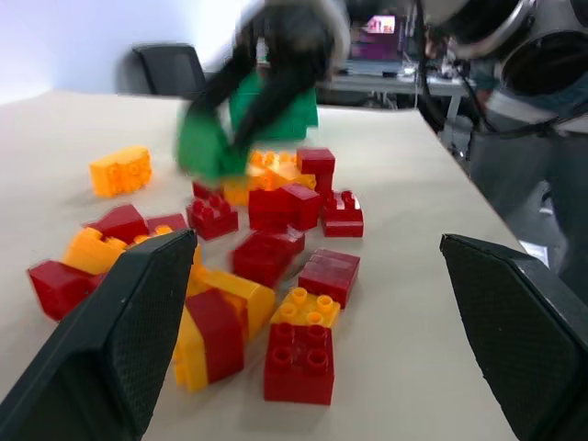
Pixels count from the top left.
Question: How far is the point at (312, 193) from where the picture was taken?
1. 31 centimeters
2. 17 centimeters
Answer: 1.

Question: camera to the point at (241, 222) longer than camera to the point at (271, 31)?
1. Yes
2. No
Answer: 1.

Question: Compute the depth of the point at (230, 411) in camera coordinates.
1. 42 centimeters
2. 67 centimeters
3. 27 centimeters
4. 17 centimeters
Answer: 4.

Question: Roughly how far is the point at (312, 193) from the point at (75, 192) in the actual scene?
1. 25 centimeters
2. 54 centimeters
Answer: 1.

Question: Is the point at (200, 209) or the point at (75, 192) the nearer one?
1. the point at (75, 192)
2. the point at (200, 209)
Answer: 2.

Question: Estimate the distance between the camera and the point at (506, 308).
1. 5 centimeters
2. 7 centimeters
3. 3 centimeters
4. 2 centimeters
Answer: 2.

